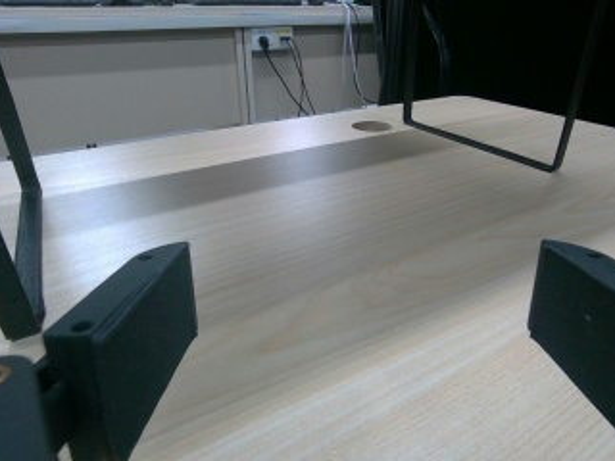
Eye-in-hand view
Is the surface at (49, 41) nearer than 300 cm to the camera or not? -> yes
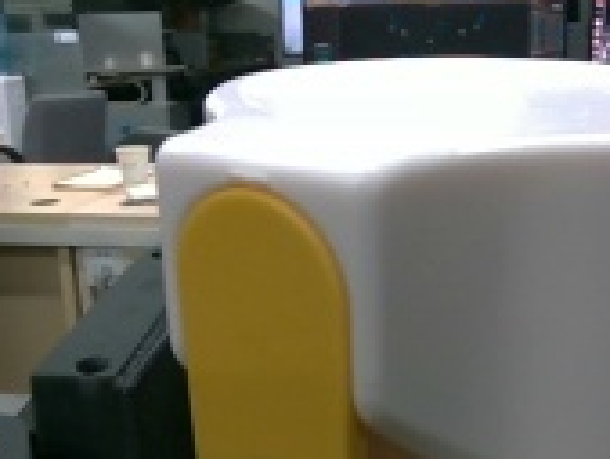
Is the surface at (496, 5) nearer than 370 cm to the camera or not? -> yes
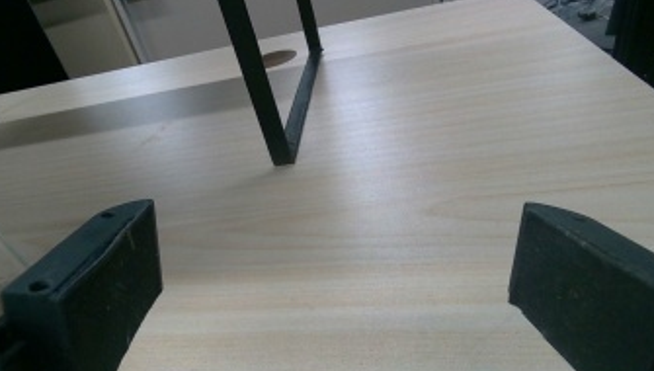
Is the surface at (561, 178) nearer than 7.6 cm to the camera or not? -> no
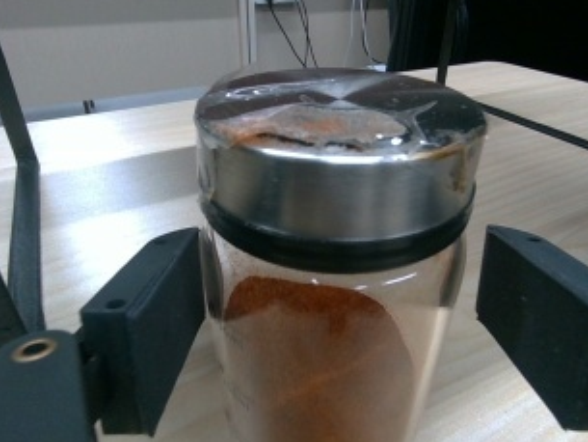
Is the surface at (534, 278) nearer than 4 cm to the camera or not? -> no
